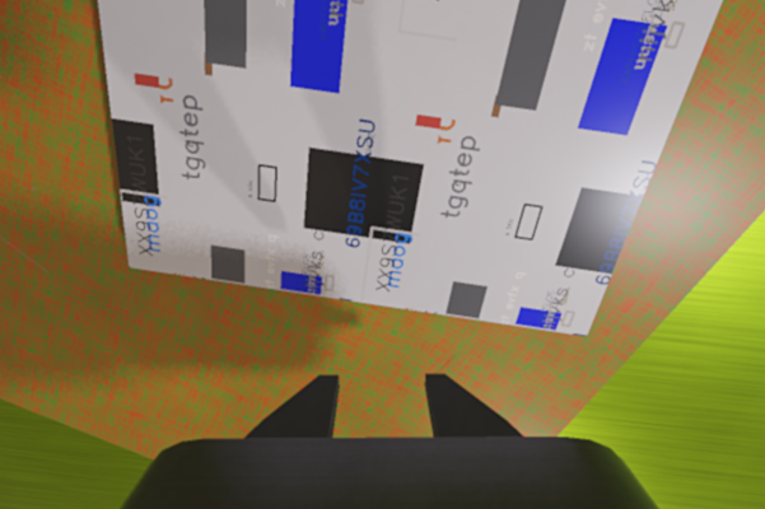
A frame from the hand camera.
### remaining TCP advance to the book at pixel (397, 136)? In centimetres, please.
I'd say 3.2 centimetres.

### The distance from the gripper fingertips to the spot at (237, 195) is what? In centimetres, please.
Distance is 8.5 centimetres.

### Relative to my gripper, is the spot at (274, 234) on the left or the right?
Should be left.

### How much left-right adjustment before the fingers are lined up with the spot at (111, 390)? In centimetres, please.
13.6 centimetres to the left, more or less.

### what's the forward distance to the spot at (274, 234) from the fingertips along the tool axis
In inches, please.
Still 1.3 inches.

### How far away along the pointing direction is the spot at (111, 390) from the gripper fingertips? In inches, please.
Approximately 1.8 inches.

